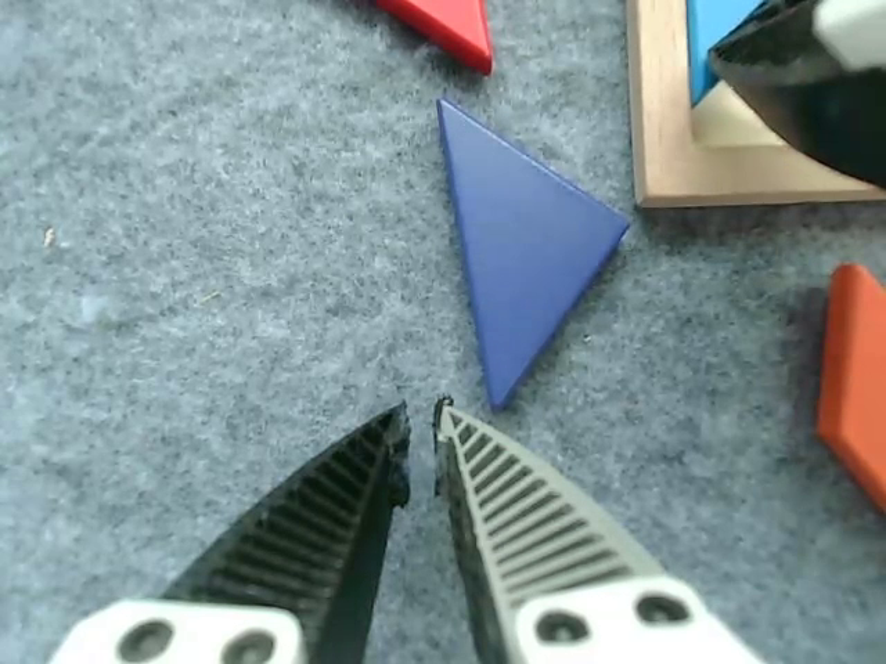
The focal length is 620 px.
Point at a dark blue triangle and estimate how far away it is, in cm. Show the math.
Pixel: (525, 255)
Endpoints: (463, 255), (628, 226)
Size in the image = √((628 - 463)² + (255 - 226)²) = 168 px
Physical size ≈ 3.3 cm
Distance = focal length · physical size / size in the image = 620 · 3.3 / 168 = 12.2 cm
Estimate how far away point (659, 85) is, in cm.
12.7
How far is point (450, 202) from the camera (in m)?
0.136
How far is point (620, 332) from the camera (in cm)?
13.3
